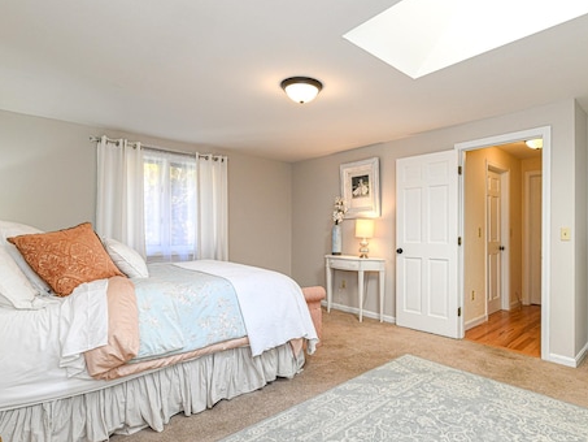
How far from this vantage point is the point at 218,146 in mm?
4768

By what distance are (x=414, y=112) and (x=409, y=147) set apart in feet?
2.86

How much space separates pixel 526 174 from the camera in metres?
5.13

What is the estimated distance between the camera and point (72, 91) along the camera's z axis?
3046 millimetres

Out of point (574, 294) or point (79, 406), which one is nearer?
point (79, 406)

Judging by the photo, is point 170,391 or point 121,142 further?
point 121,142

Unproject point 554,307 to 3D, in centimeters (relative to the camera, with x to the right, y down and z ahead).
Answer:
(230, 76, 282)

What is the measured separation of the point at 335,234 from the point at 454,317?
6.12ft

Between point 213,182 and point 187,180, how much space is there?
318 mm

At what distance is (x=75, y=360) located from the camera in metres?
1.76

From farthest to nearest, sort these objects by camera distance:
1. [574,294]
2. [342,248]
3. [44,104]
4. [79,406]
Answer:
[342,248], [44,104], [574,294], [79,406]

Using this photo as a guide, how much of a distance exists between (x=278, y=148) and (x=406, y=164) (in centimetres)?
176

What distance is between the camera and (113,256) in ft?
8.56

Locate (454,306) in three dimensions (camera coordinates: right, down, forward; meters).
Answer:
(1.71, 0.90, 3.49)

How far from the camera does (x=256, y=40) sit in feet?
6.98

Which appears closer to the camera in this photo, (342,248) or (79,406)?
(79,406)

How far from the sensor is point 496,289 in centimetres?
465

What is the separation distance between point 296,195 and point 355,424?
405 centimetres

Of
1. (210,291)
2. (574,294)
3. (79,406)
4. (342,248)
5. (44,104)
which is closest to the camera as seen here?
(79,406)

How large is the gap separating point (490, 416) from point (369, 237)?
265 centimetres

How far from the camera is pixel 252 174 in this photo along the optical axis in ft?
17.4

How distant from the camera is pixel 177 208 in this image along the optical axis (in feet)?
14.8

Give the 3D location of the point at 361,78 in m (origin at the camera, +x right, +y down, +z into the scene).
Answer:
(0.51, -1.05, 2.56)
